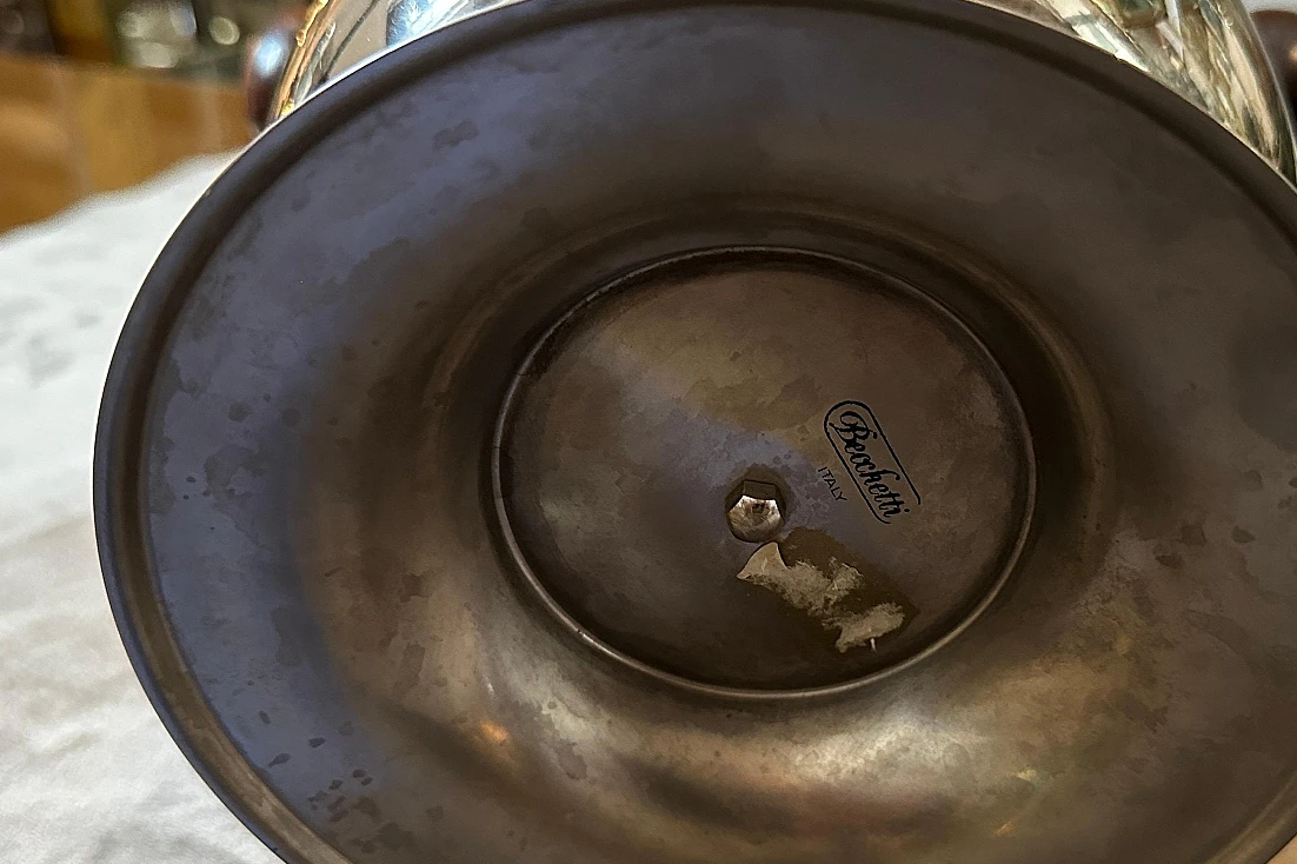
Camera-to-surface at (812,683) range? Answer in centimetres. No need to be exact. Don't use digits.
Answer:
twenty-six centimetres
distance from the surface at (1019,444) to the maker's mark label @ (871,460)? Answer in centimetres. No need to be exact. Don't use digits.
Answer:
two centimetres
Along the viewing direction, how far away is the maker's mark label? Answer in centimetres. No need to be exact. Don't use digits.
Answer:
twenty-four centimetres
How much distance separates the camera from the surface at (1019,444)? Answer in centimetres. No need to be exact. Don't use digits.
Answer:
twenty-five centimetres
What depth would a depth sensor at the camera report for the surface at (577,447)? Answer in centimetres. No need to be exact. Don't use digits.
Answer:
twenty-five centimetres
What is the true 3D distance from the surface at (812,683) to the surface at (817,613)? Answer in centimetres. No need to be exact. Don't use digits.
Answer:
one centimetre
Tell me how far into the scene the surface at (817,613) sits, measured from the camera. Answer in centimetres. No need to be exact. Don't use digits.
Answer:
twenty-five centimetres
